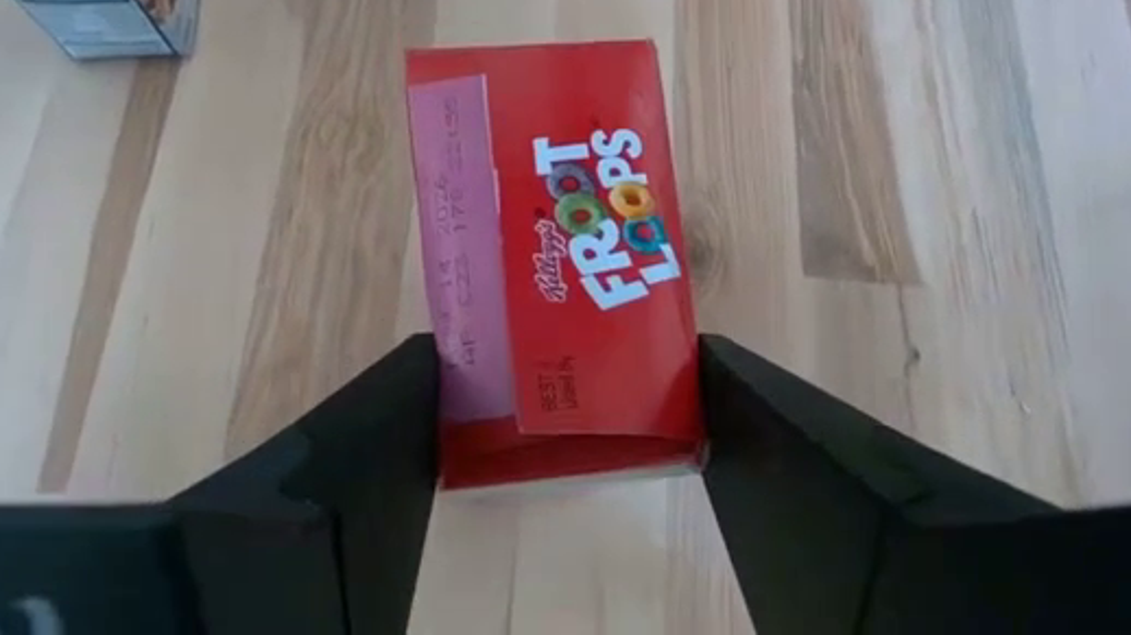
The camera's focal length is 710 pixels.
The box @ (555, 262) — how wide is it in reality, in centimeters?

~3.9 centimeters.

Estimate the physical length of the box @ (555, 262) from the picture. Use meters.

~0.069 meters.

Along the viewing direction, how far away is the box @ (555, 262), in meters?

~0.106 meters.

